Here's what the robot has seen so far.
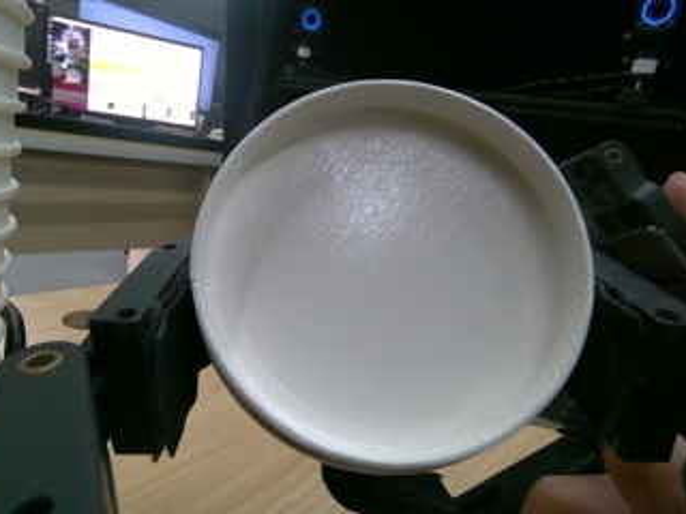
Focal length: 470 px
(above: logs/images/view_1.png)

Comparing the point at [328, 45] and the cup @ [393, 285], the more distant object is the point at [328, 45].
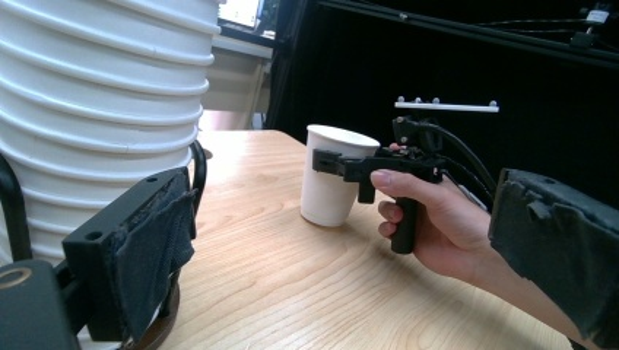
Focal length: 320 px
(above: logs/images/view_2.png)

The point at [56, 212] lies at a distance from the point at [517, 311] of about 0.4m.
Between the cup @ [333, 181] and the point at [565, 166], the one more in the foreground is the cup @ [333, 181].
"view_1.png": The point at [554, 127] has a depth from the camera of 1.1m.
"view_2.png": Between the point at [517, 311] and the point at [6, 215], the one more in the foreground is the point at [6, 215].
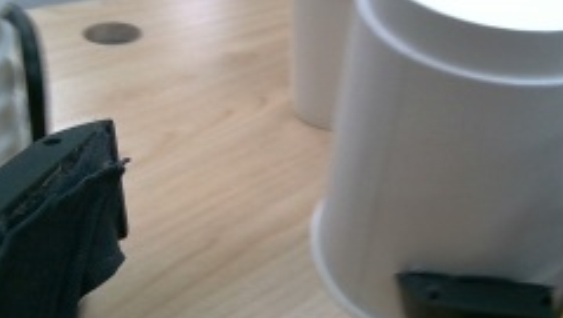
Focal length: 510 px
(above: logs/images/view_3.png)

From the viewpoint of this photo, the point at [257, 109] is 0.4m away.
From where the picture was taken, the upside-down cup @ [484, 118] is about 0.1m away.
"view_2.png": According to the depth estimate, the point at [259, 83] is 2.0m from the camera.
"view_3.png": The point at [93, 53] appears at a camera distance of 0.4m.
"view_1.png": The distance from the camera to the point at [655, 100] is 1.0m.
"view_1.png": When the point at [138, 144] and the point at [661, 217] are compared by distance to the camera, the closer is the point at [661, 217].
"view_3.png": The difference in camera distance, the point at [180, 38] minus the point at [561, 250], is 0.3m.
